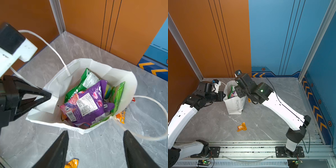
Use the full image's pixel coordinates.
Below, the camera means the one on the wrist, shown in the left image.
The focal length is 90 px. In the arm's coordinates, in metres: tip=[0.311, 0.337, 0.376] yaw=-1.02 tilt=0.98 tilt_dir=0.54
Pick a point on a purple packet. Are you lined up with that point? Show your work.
Purple packet: pixel (86, 106)
Spot straight below the gripper: (92, 137)
Gap right in the picture ≈ -0.020 m
Gap up in the picture ≈ 0.074 m
Picture right, in the arm's axes = (cos(yaw), sin(yaw)) = (cos(-1.02), sin(-1.02)) = (0.523, -0.852)
Picture up, in the arm's axes = (-sin(yaw), cos(yaw)) = (0.852, 0.523)
Move = gap right * picture right + gap up * picture up = -0.020 * (0.523, -0.852) + 0.074 * (0.852, 0.523) = (0.053, 0.056) m
Goal = tip + move = (0.311, 0.337) + (0.053, 0.056) = (0.364, 0.393) m
Length of the move = sqrt(0.053^2 + 0.056^2) = 0.077 m
Lined up (within 0.02 m)? 0.077 >= 0.02, so no
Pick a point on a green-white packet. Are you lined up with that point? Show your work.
Green-white packet: pixel (88, 81)
Spot straight below the gripper: (92, 137)
Gap right in the picture ≈ -0.015 m
Gap up in the picture ≈ 0.147 m
Picture right, in the arm's axes = (cos(yaw), sin(yaw)) = (cos(-1.02), sin(-1.02)) = (0.523, -0.852)
Picture up, in the arm's axes = (-sin(yaw), cos(yaw)) = (0.852, 0.523)
Move = gap right * picture right + gap up * picture up = -0.015 * (0.523, -0.852) + 0.147 * (0.852, 0.523) = (0.117, 0.090) m
Goal = tip + move = (0.311, 0.337) + (0.117, 0.090) = (0.428, 0.427) m
Length of the move = sqrt(0.117^2 + 0.090^2) = 0.148 m
Lined up (within 0.02 m)? 0.148 >= 0.02, so no
